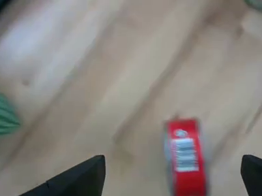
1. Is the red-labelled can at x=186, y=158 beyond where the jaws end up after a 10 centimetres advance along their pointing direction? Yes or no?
no
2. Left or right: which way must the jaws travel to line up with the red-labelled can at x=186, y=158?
right
